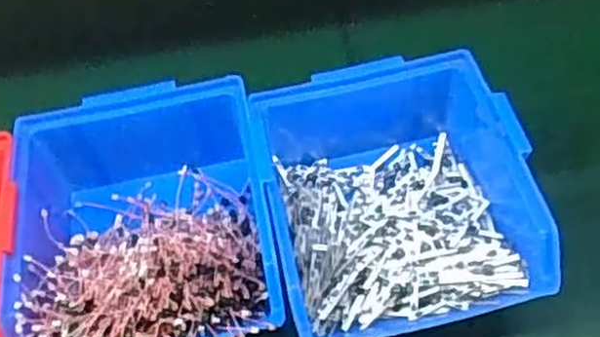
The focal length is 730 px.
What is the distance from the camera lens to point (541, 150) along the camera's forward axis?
42.6cm

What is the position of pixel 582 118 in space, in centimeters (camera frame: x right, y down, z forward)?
(17.1, -3.0, 43.8)

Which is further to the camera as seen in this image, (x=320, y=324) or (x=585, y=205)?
(x=585, y=205)

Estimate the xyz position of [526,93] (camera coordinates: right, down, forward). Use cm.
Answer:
(14.3, -4.7, 45.9)

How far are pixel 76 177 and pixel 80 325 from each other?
11.0 cm

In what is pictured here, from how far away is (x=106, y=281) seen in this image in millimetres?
342

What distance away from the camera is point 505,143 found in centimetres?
34.9

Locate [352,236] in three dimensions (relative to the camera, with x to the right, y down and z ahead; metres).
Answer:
(0.027, 0.035, 0.371)

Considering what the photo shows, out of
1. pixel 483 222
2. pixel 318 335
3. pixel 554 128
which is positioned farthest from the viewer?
pixel 554 128

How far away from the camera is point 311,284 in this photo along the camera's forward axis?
36.0cm

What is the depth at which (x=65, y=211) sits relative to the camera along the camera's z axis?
413mm

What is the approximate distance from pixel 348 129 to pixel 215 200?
0.284 feet

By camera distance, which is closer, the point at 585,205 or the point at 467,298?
the point at 467,298

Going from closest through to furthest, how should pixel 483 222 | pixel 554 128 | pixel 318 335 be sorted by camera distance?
pixel 318 335 → pixel 483 222 → pixel 554 128

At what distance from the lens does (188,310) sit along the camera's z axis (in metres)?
0.333

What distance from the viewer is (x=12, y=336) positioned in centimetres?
31.7

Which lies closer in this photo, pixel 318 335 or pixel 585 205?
pixel 318 335

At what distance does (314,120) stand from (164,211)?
0.324ft

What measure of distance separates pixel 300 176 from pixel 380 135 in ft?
0.178

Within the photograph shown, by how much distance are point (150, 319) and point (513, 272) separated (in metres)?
0.171

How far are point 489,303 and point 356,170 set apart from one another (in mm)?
119

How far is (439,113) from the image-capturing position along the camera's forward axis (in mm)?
422

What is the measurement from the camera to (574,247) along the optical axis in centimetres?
38.3
